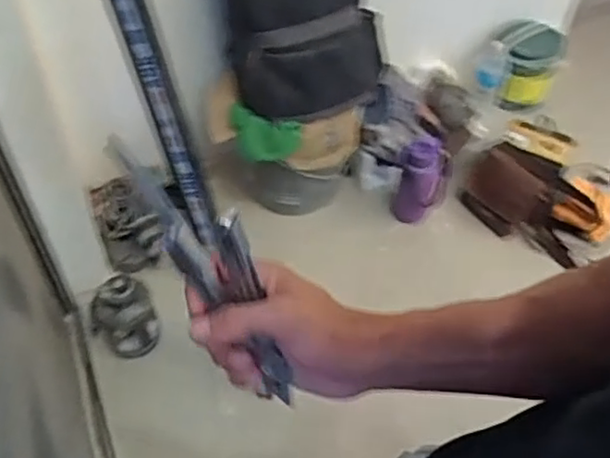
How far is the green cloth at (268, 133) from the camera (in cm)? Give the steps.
Edges: (230, 125), (301, 125)
True span: about 15.6 cm
Span in the image = 301 - 230 = 71 px
Focal length: about 650 px
Distance = focal length * true span / span in the image = 650 * 15.6 / 71 = 142.8 cm
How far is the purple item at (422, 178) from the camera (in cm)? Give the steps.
Edges: (428, 133), (406, 224)
True span: about 22.9 cm
Span in the image = sqrt((428 - 406)^2 + (224 - 133)^2) = 94 px
Distance = focal length * true span / span in the image = 650 * 22.9 / 94 = 158.4 cm
